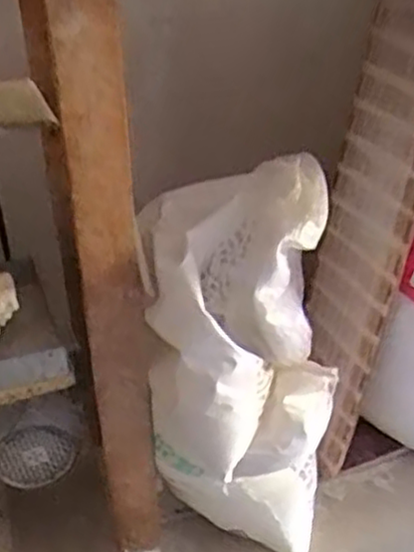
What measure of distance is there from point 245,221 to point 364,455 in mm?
781

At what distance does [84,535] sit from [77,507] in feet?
0.23

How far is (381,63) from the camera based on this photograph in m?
1.48

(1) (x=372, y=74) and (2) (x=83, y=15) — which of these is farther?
(1) (x=372, y=74)

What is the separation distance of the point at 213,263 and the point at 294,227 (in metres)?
0.18

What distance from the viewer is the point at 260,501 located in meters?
1.48

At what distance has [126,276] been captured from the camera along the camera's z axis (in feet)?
4.05

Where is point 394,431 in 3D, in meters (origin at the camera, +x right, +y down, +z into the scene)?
(0.421, 0.348, 1.673)

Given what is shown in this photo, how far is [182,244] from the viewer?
123.4 centimetres

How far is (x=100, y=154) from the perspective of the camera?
1130 millimetres

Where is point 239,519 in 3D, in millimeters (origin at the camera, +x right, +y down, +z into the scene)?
(65, 495, 1516)

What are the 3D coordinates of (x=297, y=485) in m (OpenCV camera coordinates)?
(0.179, 0.419, 1.489)

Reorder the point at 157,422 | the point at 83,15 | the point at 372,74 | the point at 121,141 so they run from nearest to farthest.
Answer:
the point at 83,15
the point at 121,141
the point at 157,422
the point at 372,74

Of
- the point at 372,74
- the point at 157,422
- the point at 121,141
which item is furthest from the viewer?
the point at 372,74

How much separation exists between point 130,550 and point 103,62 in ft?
3.07

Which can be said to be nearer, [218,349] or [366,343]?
[218,349]

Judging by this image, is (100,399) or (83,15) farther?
(100,399)

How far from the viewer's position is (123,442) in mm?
1395

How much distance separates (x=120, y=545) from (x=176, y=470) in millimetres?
244

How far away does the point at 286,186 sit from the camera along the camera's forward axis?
126.4cm

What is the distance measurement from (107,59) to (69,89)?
69 mm

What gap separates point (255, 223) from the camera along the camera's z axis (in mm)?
1238

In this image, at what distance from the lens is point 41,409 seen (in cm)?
144.2
